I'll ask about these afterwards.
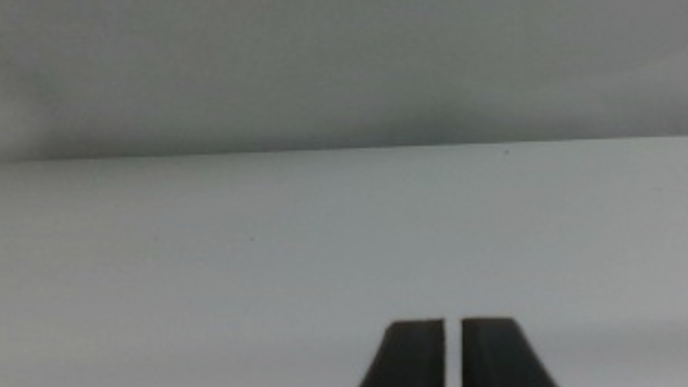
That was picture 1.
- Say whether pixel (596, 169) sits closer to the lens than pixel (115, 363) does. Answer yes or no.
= no
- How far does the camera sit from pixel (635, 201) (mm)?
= 529
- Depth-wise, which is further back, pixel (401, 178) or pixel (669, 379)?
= pixel (401, 178)
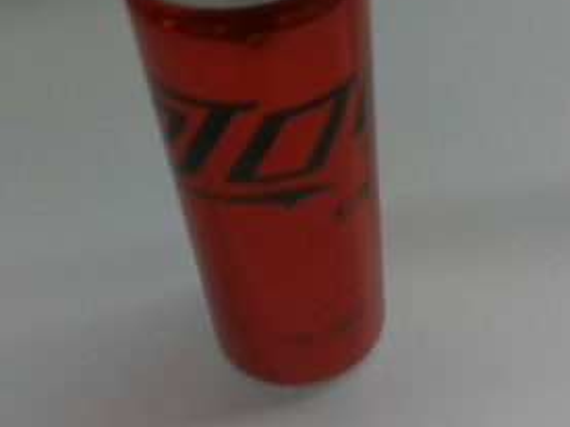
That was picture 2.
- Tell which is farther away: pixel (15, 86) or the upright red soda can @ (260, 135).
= pixel (15, 86)
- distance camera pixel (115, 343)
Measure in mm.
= 308
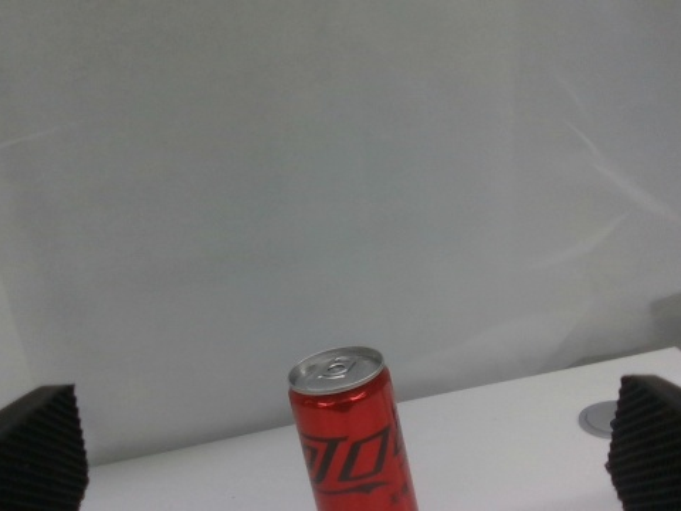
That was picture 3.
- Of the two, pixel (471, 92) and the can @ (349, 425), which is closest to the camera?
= can @ (349, 425)
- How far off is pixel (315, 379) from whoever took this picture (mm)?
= 316
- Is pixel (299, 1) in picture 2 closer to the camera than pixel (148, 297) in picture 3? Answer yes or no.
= yes
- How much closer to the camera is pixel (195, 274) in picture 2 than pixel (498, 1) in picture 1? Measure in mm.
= 249
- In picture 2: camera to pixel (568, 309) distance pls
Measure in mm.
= 296
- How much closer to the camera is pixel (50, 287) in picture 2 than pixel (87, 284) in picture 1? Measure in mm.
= 181
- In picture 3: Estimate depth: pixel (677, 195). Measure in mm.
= 611
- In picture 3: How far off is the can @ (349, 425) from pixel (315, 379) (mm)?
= 28
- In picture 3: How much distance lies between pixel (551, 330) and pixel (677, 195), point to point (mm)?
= 169
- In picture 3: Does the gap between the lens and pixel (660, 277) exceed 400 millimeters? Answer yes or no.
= yes
